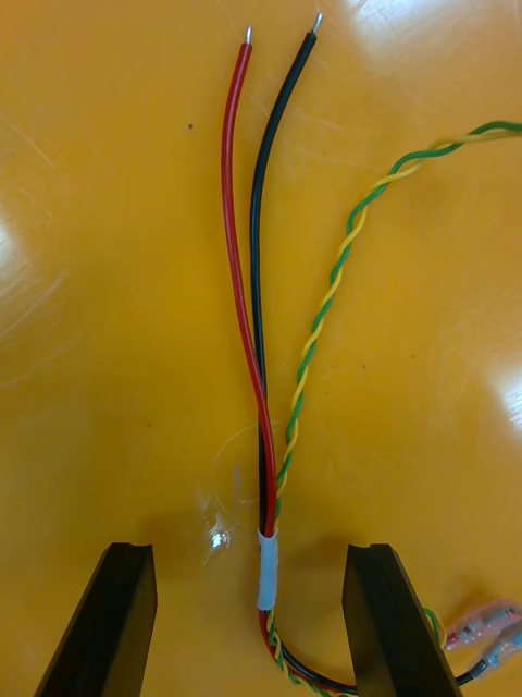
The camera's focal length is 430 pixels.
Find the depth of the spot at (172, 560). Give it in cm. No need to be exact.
Around 11 centimetres.
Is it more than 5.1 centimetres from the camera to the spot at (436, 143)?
Yes.
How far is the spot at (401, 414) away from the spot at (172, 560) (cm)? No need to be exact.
Approximately 7 centimetres.
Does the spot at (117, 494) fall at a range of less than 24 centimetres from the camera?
Yes.
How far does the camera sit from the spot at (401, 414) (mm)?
97 millimetres from the camera.
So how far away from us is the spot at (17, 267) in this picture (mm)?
84 millimetres, roughly.
